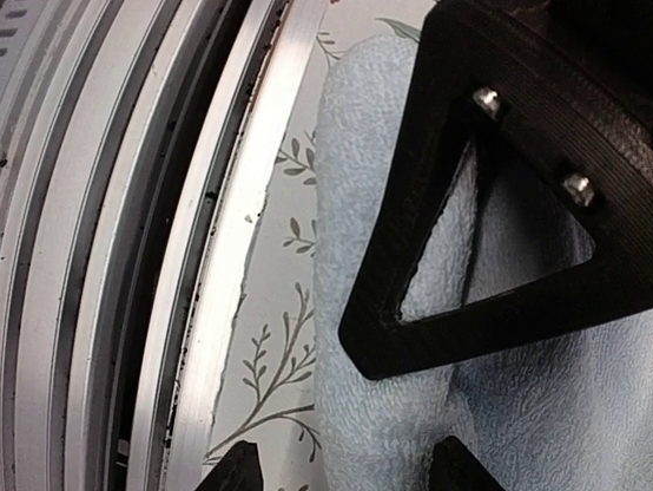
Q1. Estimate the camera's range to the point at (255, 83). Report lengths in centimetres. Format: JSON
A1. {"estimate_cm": 14.3}

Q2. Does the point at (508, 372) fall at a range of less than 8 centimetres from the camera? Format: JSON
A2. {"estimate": false}

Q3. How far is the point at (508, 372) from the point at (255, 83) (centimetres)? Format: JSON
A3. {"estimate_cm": 13.2}

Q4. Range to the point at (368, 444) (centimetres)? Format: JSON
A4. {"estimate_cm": 8.9}

